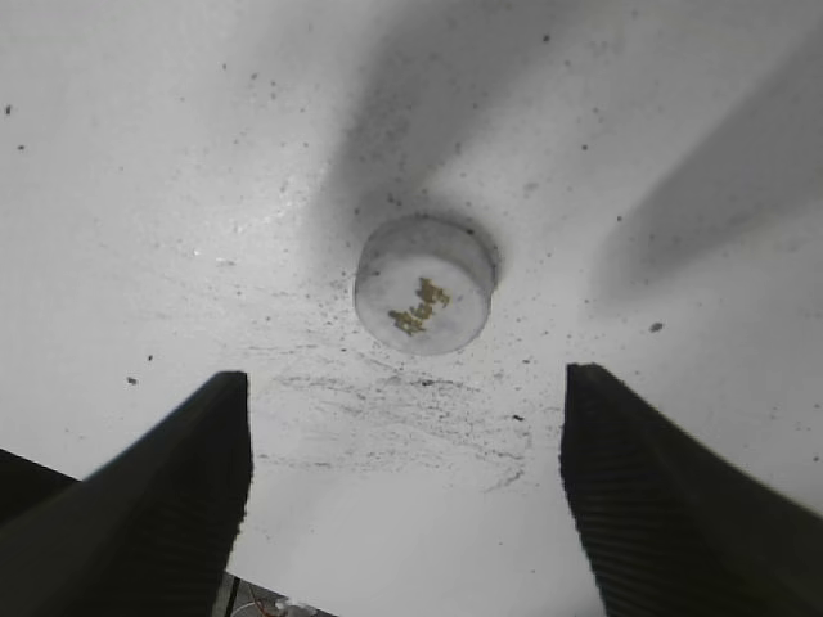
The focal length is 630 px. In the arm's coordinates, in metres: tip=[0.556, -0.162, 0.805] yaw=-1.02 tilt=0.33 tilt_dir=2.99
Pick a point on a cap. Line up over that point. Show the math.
Cap: pixel (425, 287)
Where the gripper would land: (426, 346)
Gap right in the image ≈ -0.001 m
Gap up in the image ≈ 0.016 m
Image right, in the arm's axes = (cos(yaw), sin(yaw)) = (cos(-1.02), sin(-1.02)) = (0.523, -0.852)
Image up, in the arm's axes = (-sin(yaw), cos(yaw)) = (0.852, 0.523)
Move = gap right × image right + gap up × image up = -0.001 × (0.523, -0.852) + 0.016 × (0.852, 0.523) = (0.013, 0.009) m
New position = tip + move = (0.556, -0.162) + (0.013, 0.009) = (0.569, -0.153) m
Distance to move = √(0.013² + 0.009²) = 0.016 m
Lined up before the move (within 0.02 m)? 0.016 < 0.02, so yes
